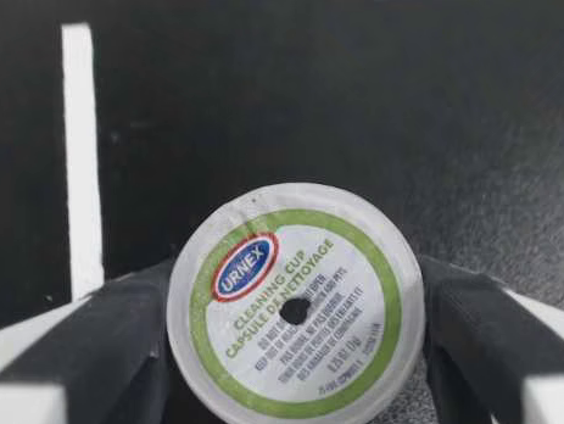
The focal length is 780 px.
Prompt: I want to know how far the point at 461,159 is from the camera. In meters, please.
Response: 0.224

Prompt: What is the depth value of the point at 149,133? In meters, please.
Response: 0.227

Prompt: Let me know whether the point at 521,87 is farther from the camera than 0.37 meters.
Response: no

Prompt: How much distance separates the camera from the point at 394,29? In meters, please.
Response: 0.235

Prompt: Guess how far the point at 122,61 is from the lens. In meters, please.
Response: 0.233

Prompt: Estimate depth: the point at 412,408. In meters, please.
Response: 0.206

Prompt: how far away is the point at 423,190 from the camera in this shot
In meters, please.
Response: 0.222

